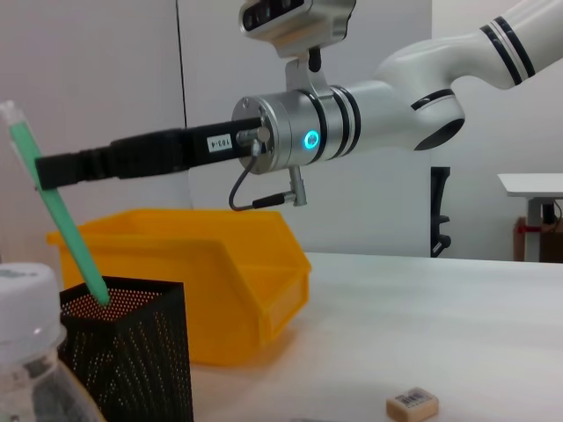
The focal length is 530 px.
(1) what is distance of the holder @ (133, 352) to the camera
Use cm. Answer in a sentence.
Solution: Looking through the camera, the holder @ (133, 352) is about 31.5 centimeters away.
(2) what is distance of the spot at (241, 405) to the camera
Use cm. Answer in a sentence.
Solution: Looking through the camera, the spot at (241, 405) is about 42.0 centimeters away.
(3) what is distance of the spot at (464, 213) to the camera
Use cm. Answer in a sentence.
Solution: Looking through the camera, the spot at (464, 213) is about 237.3 centimeters away.
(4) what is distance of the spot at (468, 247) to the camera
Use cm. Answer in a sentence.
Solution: Looking through the camera, the spot at (468, 247) is about 240.0 centimeters away.
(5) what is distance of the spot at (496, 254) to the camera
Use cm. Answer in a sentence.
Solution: Looking through the camera, the spot at (496, 254) is about 238.8 centimeters away.
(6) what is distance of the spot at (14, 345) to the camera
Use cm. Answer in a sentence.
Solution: Looking through the camera, the spot at (14, 345) is about 13.0 centimeters away.
